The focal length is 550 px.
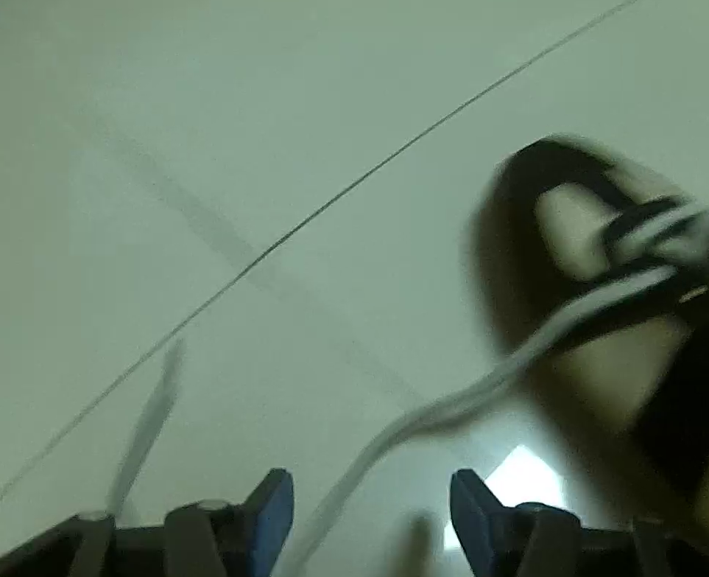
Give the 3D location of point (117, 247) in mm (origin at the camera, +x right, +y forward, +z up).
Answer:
(-123, 268, 23)

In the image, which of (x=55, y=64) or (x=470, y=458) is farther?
(x=55, y=64)

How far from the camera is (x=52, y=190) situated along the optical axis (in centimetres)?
29.6

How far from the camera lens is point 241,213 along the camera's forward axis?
276mm

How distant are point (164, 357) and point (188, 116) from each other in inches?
6.54

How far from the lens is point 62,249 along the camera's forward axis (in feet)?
0.885

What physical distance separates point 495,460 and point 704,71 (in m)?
0.381

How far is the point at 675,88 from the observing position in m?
0.346

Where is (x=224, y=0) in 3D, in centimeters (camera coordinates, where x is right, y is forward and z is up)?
(-10.9, 41.1, 24.4)

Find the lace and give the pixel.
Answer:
[449, 407]

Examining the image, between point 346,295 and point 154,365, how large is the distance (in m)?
0.091

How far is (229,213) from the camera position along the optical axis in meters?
0.276

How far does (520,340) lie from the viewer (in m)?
0.232

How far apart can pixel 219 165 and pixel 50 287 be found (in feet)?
0.371

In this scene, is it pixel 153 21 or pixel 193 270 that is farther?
pixel 153 21

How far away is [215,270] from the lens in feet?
0.842

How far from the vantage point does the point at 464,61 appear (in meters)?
0.348

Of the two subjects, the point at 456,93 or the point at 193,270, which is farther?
the point at 456,93
